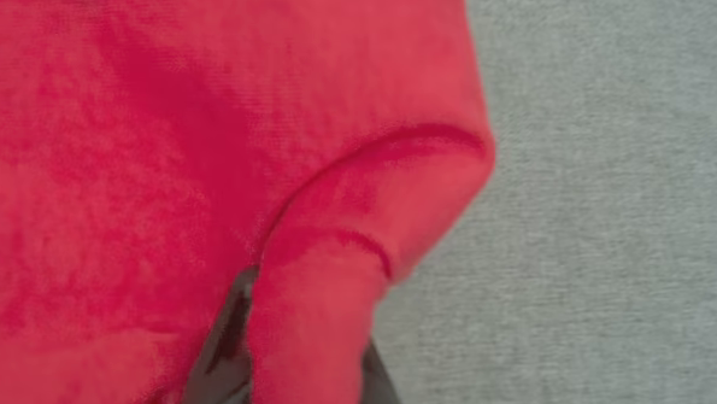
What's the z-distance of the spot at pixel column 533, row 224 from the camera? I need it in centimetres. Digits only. 15.5
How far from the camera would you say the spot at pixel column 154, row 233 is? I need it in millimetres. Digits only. 116
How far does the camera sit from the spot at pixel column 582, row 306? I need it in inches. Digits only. 6.0
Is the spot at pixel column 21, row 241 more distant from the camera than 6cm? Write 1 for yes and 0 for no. 1
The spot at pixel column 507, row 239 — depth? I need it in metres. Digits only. 0.151
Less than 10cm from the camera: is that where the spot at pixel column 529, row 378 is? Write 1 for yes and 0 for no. 0
